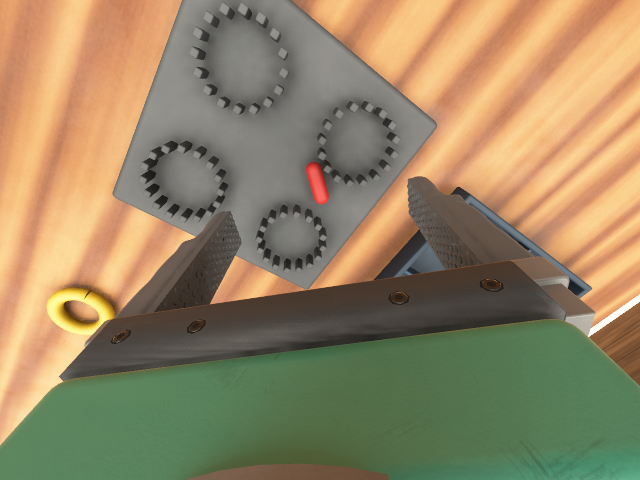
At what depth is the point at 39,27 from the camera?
17.7cm

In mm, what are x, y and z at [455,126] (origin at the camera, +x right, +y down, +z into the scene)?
(103, -86, 221)

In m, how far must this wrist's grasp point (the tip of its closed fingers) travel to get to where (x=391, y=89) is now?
0.099

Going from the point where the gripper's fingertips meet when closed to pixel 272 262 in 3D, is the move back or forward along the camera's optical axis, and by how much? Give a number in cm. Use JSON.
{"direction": "forward", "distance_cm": 6.6}

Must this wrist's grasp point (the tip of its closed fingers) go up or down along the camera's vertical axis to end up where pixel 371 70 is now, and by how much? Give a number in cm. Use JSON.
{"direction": "up", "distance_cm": 9.5}

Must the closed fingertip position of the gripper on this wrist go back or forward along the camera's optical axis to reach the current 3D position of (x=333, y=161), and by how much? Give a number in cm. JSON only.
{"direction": "forward", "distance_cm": 3.5}

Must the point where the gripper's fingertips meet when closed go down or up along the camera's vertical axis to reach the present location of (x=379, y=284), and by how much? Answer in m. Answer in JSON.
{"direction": "down", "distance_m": 0.029}

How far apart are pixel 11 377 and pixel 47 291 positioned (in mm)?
144

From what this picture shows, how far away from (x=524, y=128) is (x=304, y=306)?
0.246 metres

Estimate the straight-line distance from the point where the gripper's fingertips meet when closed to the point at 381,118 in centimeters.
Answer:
8.5

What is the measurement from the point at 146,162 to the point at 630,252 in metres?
0.444

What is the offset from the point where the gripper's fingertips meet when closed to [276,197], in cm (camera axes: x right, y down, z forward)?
(-3.4, -1.6, 4.6)

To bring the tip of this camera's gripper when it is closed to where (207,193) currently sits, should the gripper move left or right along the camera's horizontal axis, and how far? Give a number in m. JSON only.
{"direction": "left", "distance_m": 0.087}

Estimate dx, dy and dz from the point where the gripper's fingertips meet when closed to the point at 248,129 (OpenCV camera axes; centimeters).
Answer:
(-5.0, -6.0, 2.0)

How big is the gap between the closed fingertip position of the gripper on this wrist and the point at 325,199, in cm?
4.0

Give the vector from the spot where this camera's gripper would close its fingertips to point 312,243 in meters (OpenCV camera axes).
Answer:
(-0.006, 0.021, 0.068)

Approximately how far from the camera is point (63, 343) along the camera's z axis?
300mm

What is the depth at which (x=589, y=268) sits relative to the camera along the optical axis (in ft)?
0.979

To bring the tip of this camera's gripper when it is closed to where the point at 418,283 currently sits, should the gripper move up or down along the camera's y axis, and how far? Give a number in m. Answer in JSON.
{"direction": "down", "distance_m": 0.028}

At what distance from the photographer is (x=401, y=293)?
0.069 meters
